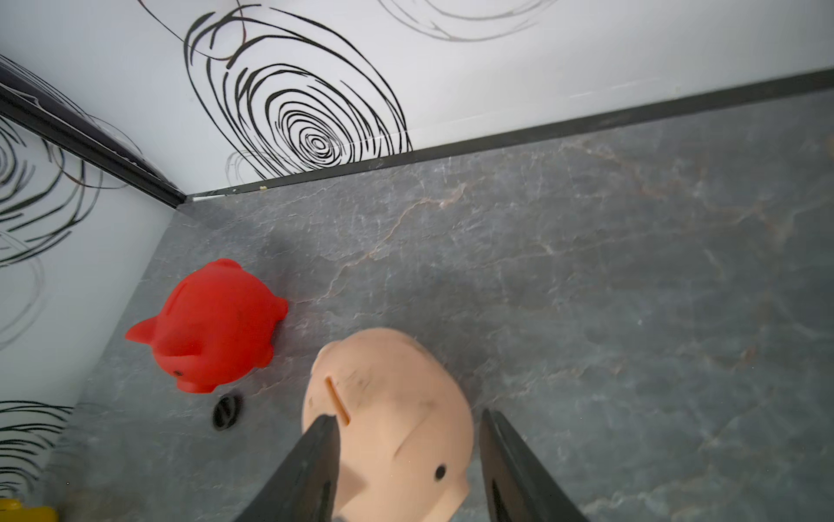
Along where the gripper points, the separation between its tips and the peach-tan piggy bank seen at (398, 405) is 4.3 centimetres.
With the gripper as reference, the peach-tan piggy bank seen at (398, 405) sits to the left.
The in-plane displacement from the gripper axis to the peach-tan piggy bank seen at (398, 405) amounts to 1.1 centimetres left and 4.3 centimetres down.
